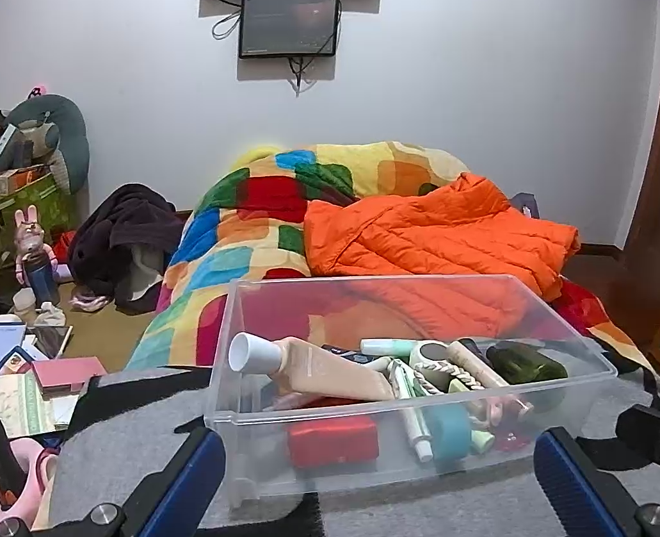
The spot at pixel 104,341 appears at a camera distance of 2.5 ft.
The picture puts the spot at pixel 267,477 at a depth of 0.6 ft.
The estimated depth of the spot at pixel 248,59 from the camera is 5.0 ft.
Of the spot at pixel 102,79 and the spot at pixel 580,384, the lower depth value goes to the spot at pixel 580,384.
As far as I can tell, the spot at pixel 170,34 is 4.6 ft from the camera.
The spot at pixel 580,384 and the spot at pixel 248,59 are 5.7 ft apart.
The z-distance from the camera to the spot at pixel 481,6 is 4.8 ft.
